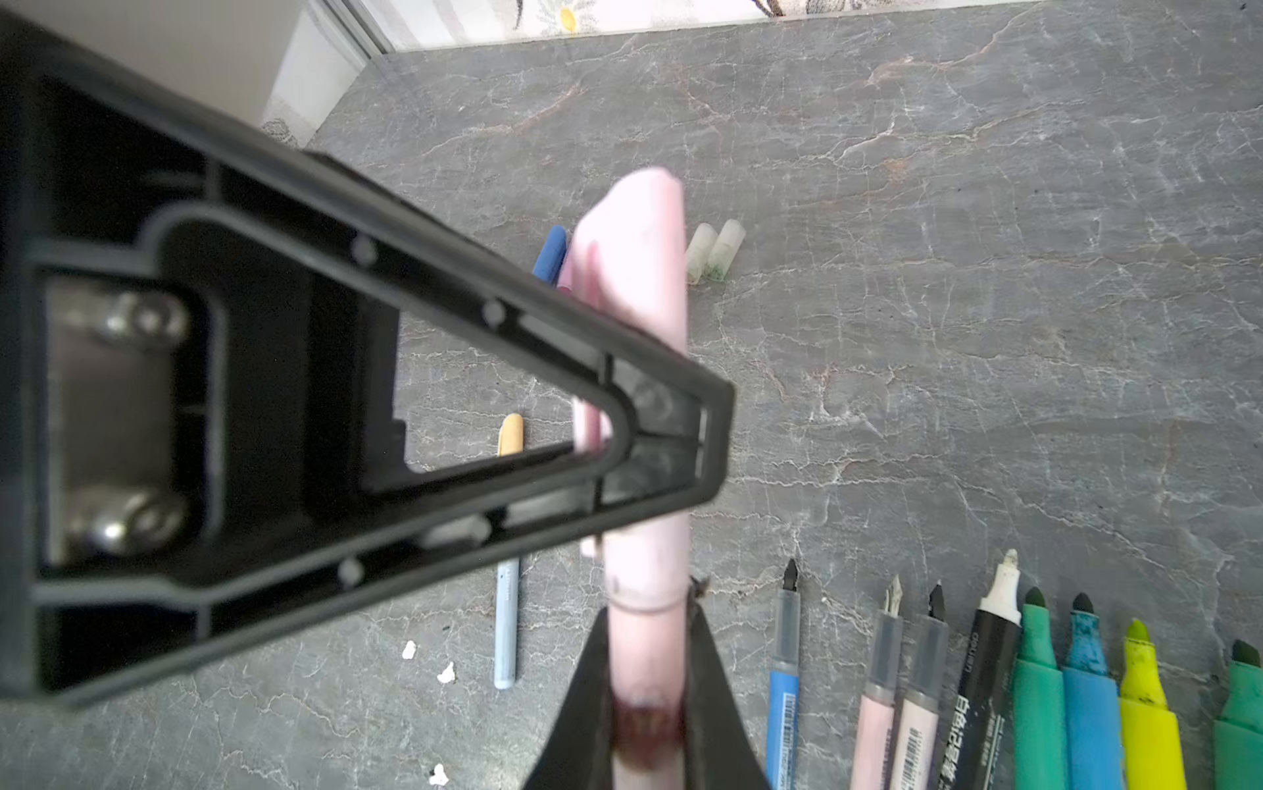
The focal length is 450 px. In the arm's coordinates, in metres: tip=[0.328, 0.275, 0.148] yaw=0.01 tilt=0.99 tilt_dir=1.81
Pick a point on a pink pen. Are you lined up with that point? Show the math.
Pink pen: pixel (645, 657)
Spot straight below the gripper: (737, 632)
Gap right in the picture ≈ 0.010 m, ignoring height (the point only appears left of the landing spot because of the viewpoint)
Gap up in the picture ≈ -0.003 m
Picture right, in the arm's axes = (cos(yaw), sin(yaw)) = (cos(0.01), sin(0.01)) = (1.000, 0.010)
Picture up, in the arm's axes = (-sin(yaw), cos(yaw)) = (-0.010, 1.000)
Move = gap right × picture right + gap up × picture up = 0.010 × (1.000, 0.010) + (-0.003) × (-0.010, 1.000) = (0.010, -0.003) m
New position = tip + move = (0.328, 0.275) + (0.010, -0.003) = (0.338, 0.272) m
Length of the move = √(0.010² + (-0.003)²) = 0.010 m
Lined up (within 0.02 m)? 0.010 < 0.02, so yes
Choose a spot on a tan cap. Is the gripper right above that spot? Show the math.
Tan cap: pixel (512, 435)
Spot straight below the gripper: (737, 632)
Gap right in the picture ≈ -0.124 m
Gap up in the picture ≈ 0.101 m
Picture right, in the arm's axes = (cos(yaw), sin(yaw)) = (cos(0.01), sin(0.01)) = (1.000, 0.010)
Picture up, in the arm's axes = (-sin(yaw), cos(yaw)) = (-0.010, 1.000)
Move = gap right × picture right + gap up × picture up = -0.124 × (1.000, 0.010) + 0.101 × (-0.010, 1.000) = (-0.125, 0.100) m
New position = tip + move = (0.328, 0.275) + (-0.125, 0.100) = (0.203, 0.375) m
Length of the move = √((-0.125)² + 0.100²) = 0.160 m
Lined up (within 0.02 m)? 0.160 ≥ 0.02, so no
